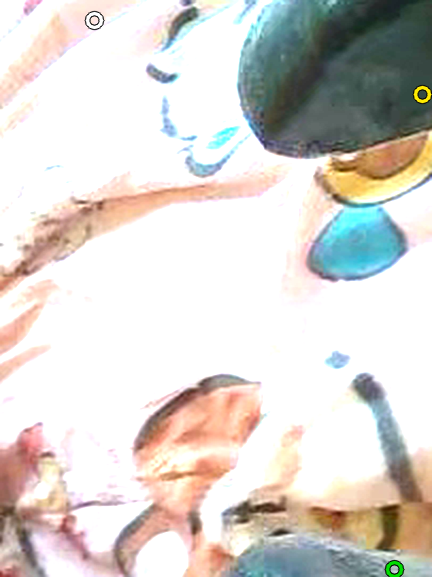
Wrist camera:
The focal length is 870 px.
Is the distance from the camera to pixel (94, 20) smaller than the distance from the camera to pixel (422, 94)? No
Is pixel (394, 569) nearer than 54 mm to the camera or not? No
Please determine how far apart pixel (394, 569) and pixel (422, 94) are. Roughly 49 mm
